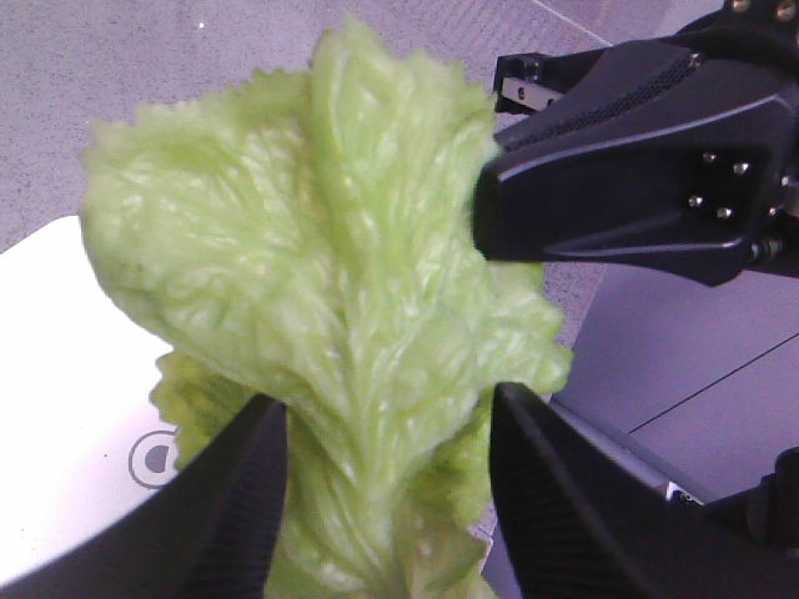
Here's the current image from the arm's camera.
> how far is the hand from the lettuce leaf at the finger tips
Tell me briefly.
From the fingertips, the distance to the lettuce leaf comes to 46 mm.
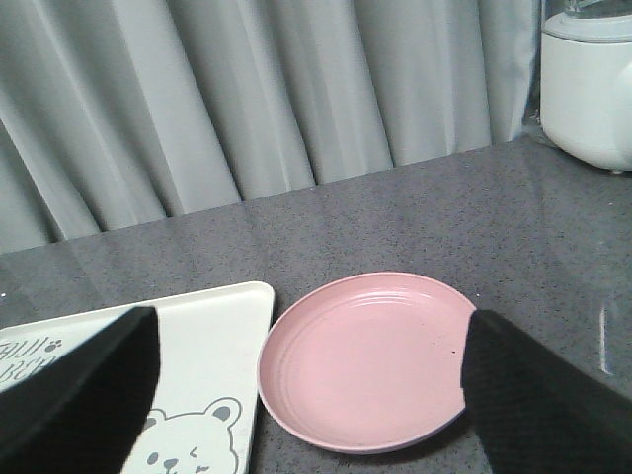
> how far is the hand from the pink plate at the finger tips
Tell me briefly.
From the fingertips, the distance to the pink plate comes to 333 mm.
